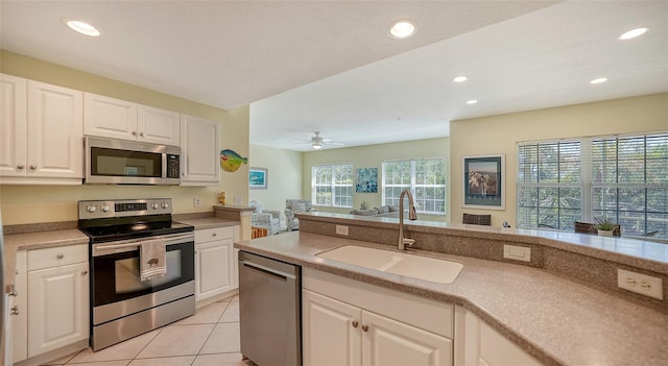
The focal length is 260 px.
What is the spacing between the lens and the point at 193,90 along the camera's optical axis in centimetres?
285

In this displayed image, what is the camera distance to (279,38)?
184 centimetres

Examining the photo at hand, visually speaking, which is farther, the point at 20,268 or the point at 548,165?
the point at 548,165

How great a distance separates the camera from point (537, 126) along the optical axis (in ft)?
14.0

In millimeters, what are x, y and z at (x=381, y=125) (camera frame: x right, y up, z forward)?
(962, 1163, 5301)

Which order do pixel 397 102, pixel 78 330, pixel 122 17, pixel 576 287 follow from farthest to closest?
pixel 397 102
pixel 78 330
pixel 122 17
pixel 576 287

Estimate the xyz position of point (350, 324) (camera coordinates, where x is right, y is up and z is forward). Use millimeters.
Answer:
(83, -725, 1337)

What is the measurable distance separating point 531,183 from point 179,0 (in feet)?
17.1

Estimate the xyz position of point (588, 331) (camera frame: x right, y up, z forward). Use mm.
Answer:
(750, -437, 772)

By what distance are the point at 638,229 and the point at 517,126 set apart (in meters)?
2.14

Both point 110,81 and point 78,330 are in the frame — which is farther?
point 110,81

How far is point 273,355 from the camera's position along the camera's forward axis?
5.57 feet

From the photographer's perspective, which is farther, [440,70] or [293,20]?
[440,70]

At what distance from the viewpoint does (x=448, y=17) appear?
5.19 feet

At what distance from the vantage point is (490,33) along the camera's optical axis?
6.85 ft

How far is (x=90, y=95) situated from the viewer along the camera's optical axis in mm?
2303

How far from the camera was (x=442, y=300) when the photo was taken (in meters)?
1.04

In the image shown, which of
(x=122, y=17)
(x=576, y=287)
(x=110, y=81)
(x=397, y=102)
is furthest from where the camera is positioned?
(x=397, y=102)

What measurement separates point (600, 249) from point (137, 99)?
3.77 metres

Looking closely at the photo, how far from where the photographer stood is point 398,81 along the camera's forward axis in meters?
3.07

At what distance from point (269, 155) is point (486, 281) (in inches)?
306

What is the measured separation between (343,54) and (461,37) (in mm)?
982

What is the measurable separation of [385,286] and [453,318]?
0.97 feet
